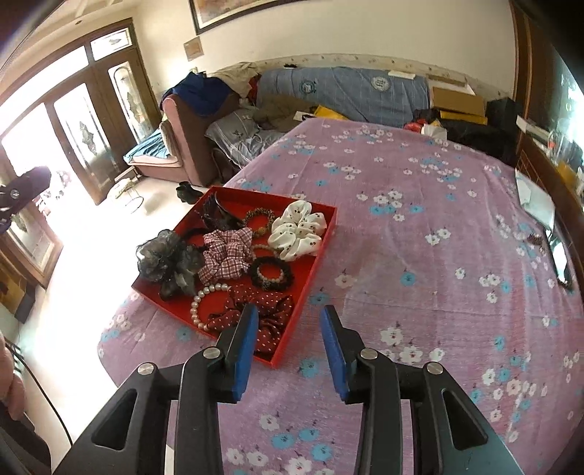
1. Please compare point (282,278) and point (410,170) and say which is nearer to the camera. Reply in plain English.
I'd say point (282,278).
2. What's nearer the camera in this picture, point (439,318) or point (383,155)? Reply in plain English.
Looks like point (439,318).
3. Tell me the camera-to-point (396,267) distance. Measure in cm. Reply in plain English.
Roughly 28.3 cm.
